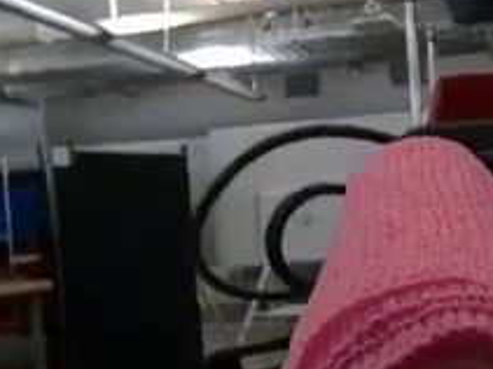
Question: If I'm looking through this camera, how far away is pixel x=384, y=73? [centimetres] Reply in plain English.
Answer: In camera coordinates, pixel x=384, y=73 has a depth of 554 centimetres.

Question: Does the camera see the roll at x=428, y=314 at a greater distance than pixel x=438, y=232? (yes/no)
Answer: no

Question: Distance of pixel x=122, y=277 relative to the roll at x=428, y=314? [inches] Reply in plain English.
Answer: Measured in 3D, the distance from the roll at x=428, y=314 to pixel x=122, y=277 is 195 inches.

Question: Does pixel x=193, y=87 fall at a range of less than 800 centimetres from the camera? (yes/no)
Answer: yes

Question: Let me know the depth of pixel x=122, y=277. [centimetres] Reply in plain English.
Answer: From the lens, pixel x=122, y=277 is about 496 centimetres away.

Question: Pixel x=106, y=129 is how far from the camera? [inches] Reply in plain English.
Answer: Pixel x=106, y=129 sits 234 inches from the camera.

